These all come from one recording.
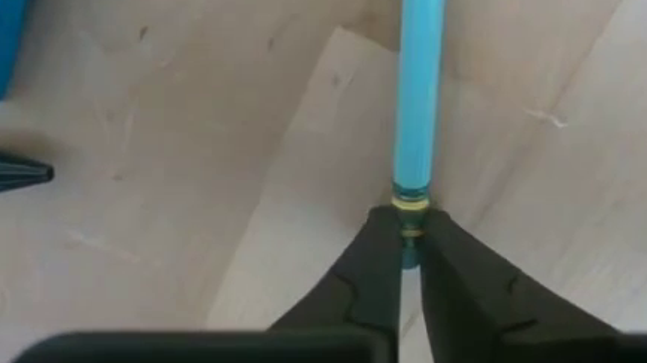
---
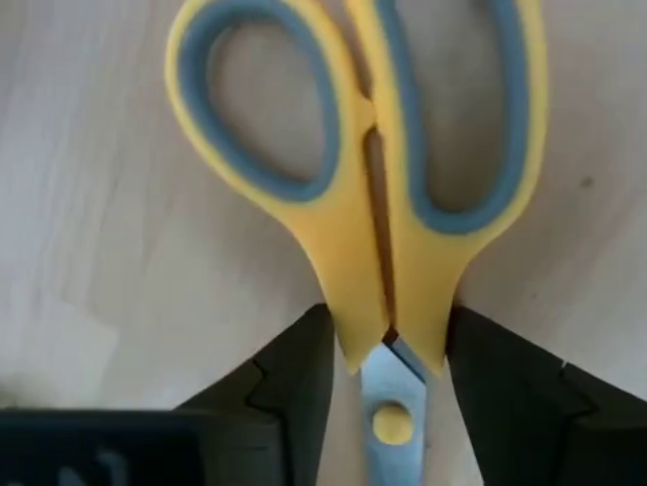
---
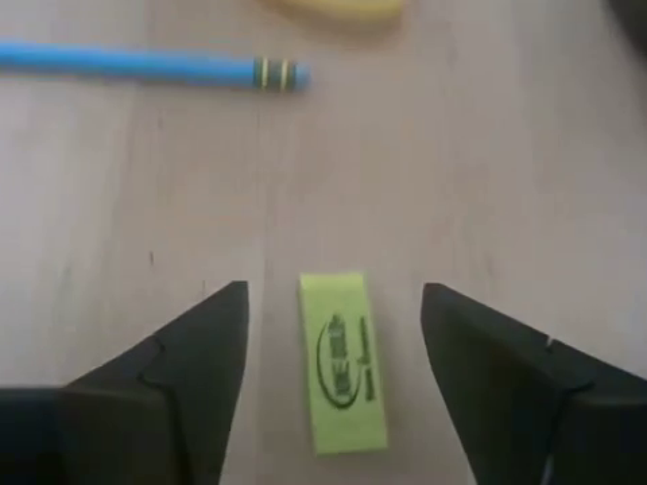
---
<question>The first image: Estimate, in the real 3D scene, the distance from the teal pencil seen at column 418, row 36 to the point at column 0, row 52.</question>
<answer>0.075 meters.</answer>
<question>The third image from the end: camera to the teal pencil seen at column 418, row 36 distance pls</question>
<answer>0.086 meters.</answer>
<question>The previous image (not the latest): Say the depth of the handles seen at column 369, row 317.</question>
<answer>0.094 meters.</answer>
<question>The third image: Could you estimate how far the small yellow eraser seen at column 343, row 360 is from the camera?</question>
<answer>0.123 meters.</answer>
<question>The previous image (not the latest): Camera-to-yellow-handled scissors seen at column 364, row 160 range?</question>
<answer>0.085 meters.</answer>
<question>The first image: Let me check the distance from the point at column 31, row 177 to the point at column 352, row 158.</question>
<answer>0.064 meters.</answer>
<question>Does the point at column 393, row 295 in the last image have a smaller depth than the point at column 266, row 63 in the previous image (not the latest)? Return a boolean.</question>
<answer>False</answer>
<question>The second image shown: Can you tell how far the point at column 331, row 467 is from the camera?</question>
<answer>0.111 meters.</answer>
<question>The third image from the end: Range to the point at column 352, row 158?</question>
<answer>0.098 meters.</answer>
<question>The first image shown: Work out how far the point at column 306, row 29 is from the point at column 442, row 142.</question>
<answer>0.035 meters.</answer>
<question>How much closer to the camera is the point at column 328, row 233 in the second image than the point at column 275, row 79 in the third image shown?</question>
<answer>0.063 meters.</answer>
